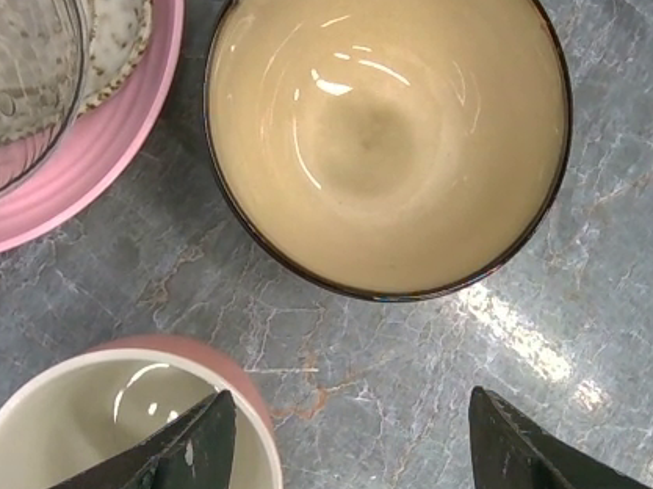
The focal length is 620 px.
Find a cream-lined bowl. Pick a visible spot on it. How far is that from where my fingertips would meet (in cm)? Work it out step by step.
Where the fingertips would meet: pixel (351, 406), depth ≈ 14.9 cm
Cream-lined bowl: pixel (387, 108), depth ≈ 26.1 cm
Ahead = object depth − fingertip depth = 26.1 − 14.9 = 11.2 cm
Right of the fingertips ≈ 1.4 cm
Down from the fingertips ≈ -11.2 cm
Distance = √(ahead² + right² + down²) = √(11.2² + 1.4² + (-11.2)²) = 15.9 cm
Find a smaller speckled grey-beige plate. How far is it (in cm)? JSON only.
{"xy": [121, 18], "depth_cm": 23.8}
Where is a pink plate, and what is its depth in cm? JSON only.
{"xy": [85, 187], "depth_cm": 22.7}
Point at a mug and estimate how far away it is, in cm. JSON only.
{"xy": [115, 438], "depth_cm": 26.4}
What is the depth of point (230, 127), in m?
0.207
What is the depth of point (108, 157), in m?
0.230
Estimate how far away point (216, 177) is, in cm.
19.9
